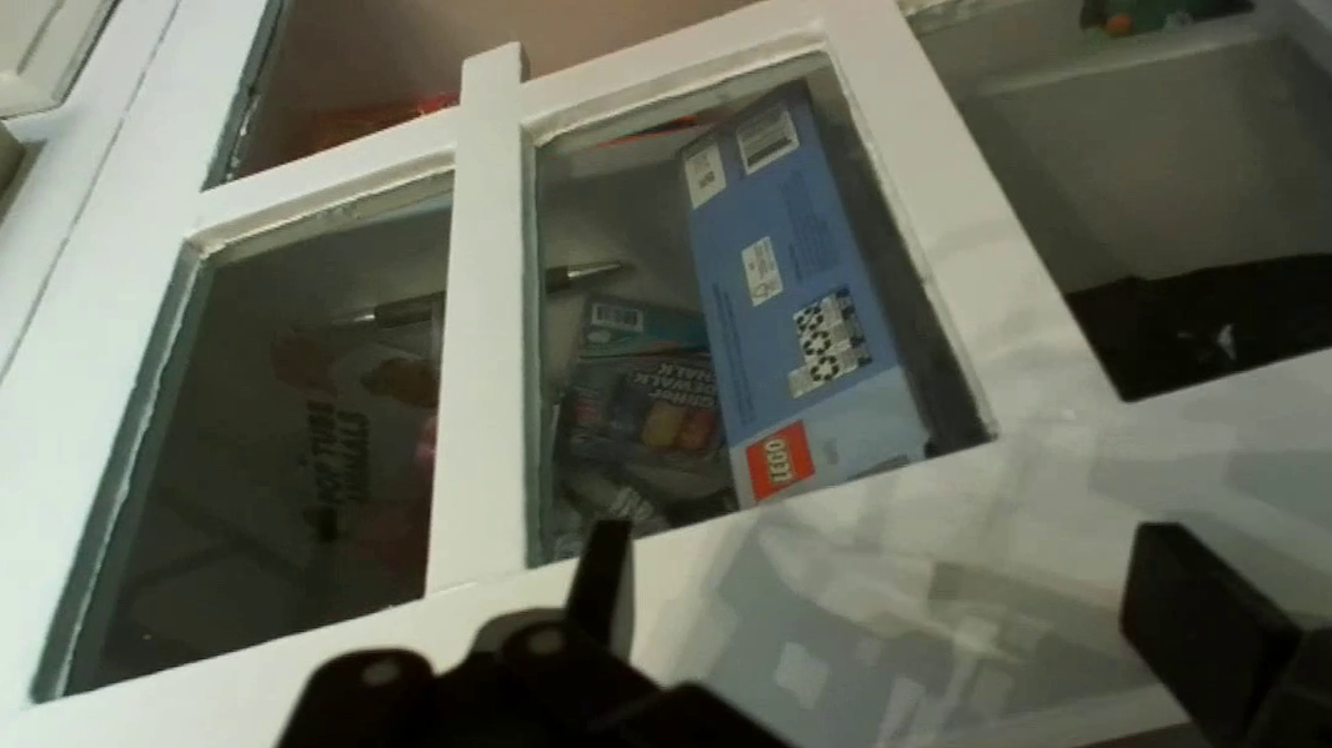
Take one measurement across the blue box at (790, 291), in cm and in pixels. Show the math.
Physical span ≈ 5.8 cm
Edge pixels: (705, 317), (869, 268)
Span in the image = √((869 − 705)² + (317 − 268)²) = 171 px
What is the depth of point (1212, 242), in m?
0.455
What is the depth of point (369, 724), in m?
0.098
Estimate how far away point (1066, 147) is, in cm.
40.2
